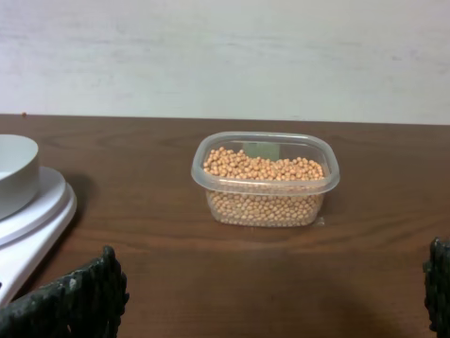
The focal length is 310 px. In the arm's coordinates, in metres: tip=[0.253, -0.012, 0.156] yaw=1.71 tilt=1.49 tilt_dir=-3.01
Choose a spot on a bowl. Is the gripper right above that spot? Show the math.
Bowl: pixel (3, 154)
Going straight down, the gripper lands: below the picture
Offset right in the picture ≈ -0.289 m
Offset up in the picture ≈ 0.231 m
Picture right, in the arm's axes = (cos(yaw), sin(yaw)) = (cos(1.71), sin(1.71)) = (-0.139, 0.990)
Picture up, in the arm's axes = (-sin(yaw), cos(yaw)) = (-0.990, -0.139)
Move = offset right · picture right + offset up · picture up = -0.289 · (-0.139, 0.990) + 0.231 · (-0.990, -0.139) = (-0.189, -0.318) m
New position = tip + move = (0.253, -0.012) + (-0.189, -0.318) = (0.064, -0.330) m
Length of the move = √((-0.189)² + (-0.318)²) = 0.370 m
Lined up (within 0.02 m)? 0.370 ≥ 0.02, so no
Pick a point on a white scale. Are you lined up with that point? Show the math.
White scale: pixel (11, 242)
Going straight down, the gripper lands: below the picture
Offset right in the picture ≈ -0.234 m
Offset up in the picture ≈ 0.146 m
Picture right, in the arm's axes = (cos(yaw), sin(yaw)) = (cos(1.71), sin(1.71)) = (-0.139, 0.990)
Picture up, in the arm's axes = (-sin(yaw), cos(yaw)) = (-0.990, -0.139)
Move = offset right · picture right + offset up · picture up = -0.234 · (-0.139, 0.990) + 0.146 · (-0.990, -0.139) = (-0.112, -0.252) m
New position = tip + move = (0.253, -0.012) + (-0.112, -0.252) = (0.141, -0.264) m
Length of the move = √((-0.112)² + (-0.252)²) = 0.276 m
Lined up (within 0.02 m)? 0.276 ≥ 0.02, so no
